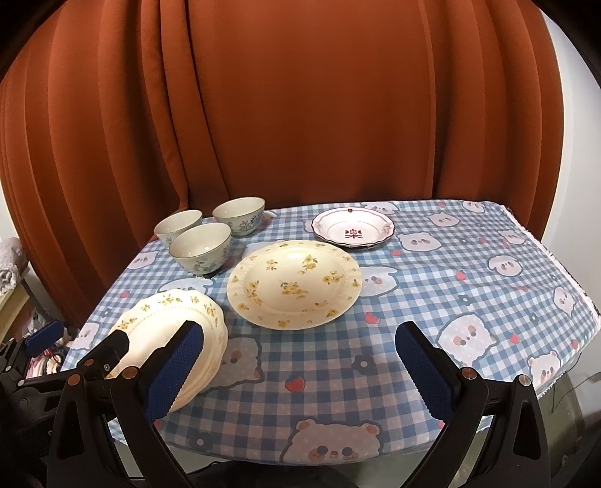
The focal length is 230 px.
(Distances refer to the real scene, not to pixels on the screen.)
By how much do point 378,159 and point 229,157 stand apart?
397 millimetres

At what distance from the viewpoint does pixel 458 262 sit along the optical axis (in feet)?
1.27

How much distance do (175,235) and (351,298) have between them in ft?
1.25

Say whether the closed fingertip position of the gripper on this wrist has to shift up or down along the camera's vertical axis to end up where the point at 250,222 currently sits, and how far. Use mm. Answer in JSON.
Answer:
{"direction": "up", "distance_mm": 111}

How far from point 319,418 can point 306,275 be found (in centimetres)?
23.3

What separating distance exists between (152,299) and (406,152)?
677 mm

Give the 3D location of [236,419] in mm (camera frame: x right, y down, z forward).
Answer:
(-68, 178, 202)

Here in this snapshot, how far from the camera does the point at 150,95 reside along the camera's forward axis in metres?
0.38

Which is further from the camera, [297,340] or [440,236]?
[440,236]

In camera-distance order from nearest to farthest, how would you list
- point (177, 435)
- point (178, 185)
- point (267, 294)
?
point (177, 435), point (267, 294), point (178, 185)

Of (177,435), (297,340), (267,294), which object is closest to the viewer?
(177,435)

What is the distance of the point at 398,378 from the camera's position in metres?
0.23

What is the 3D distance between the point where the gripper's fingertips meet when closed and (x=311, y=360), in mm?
163

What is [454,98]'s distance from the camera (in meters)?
0.43

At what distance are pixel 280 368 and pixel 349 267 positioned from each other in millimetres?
184

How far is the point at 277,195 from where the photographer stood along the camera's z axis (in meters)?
0.63

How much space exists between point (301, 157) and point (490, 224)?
1.907 ft

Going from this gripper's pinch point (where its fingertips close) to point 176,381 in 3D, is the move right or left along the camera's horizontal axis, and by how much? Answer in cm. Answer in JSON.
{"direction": "left", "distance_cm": 5.2}

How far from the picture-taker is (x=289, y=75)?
426mm

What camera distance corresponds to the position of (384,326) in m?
0.29

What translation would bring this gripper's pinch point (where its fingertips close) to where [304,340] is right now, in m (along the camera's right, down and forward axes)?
(0.006, 0.072, 0.162)

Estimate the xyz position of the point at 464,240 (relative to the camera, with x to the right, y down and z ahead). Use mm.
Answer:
(393, -41, 447)

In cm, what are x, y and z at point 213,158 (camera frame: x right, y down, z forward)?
(-22.2, -25.8, 53.8)

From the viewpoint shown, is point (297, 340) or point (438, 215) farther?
point (438, 215)

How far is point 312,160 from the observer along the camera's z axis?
56.8cm

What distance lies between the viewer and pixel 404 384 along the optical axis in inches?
8.56

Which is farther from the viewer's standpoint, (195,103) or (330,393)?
(195,103)
